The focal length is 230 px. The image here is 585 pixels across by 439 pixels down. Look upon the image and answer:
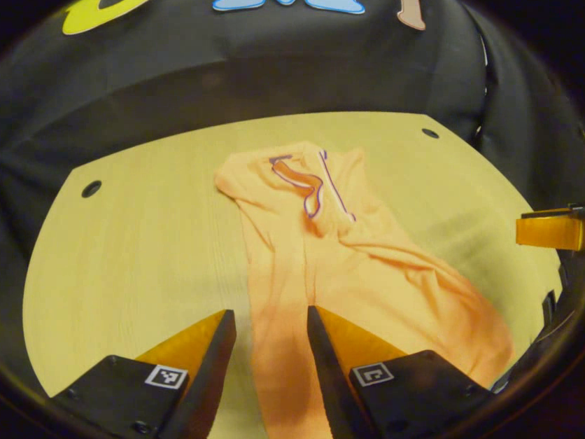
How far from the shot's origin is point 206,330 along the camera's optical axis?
10.9 centimetres

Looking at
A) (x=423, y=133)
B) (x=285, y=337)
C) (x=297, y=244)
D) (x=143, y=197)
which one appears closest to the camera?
(x=285, y=337)

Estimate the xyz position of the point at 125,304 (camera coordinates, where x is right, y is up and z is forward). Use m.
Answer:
(-0.213, -0.128, 0.211)

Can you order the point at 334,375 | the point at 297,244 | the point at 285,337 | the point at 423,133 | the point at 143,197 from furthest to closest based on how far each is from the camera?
the point at 423,133, the point at 143,197, the point at 297,244, the point at 285,337, the point at 334,375

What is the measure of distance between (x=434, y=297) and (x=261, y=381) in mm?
212

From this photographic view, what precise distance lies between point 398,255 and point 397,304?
66 mm

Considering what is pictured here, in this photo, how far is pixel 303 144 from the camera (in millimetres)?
444

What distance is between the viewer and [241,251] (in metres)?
0.275

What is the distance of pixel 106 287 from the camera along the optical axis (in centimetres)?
22.6

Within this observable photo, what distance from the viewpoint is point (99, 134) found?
1.283 ft

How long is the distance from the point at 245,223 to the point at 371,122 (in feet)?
1.509

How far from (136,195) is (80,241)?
158mm

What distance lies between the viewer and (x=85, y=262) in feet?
0.820

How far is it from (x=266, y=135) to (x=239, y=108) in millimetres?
125

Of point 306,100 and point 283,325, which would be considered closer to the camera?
point 283,325

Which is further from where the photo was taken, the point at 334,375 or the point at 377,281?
the point at 377,281

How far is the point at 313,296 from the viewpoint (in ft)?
0.717

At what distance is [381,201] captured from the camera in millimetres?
329

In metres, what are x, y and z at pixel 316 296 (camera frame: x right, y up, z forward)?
(0.026, -0.090, 0.219)

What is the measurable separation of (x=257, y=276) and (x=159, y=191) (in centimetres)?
27.4

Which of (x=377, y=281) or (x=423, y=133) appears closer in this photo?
(x=377, y=281)

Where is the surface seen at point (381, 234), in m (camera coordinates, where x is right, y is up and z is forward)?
(0.114, -0.022, 0.270)

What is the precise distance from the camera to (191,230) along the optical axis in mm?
303
